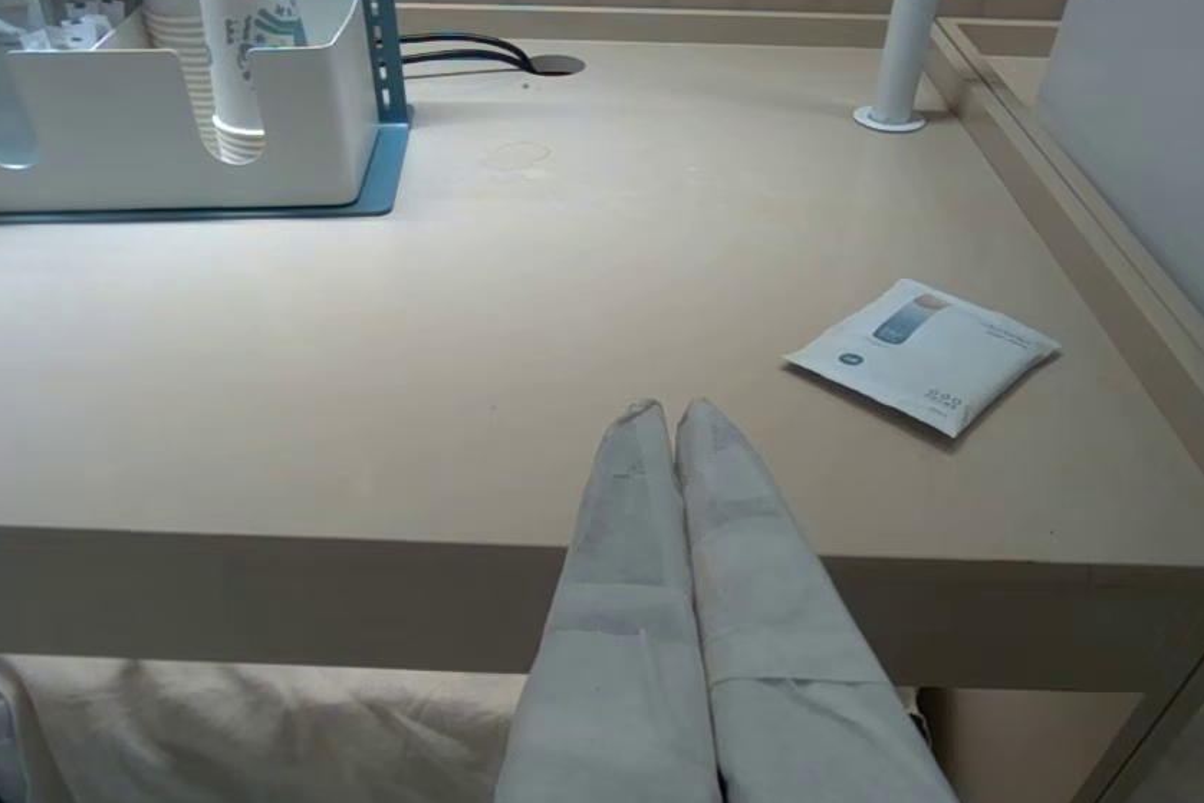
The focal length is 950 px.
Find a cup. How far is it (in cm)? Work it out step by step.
Position in the image: (249, 5)
Endpoints: (207, 48), (305, 33)
Apparent size = √((305 - 207)² + (48 - 33)²) = 99 px
True size ≈ 5.9 cm
Depth = focal length × true size / apparent size = 950 × 5.9 / 99 = 56.6 cm
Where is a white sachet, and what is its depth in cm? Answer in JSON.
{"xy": [925, 349], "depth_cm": 51.4}
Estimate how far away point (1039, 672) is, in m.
0.45
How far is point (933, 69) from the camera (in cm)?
84.3
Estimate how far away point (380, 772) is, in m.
0.74
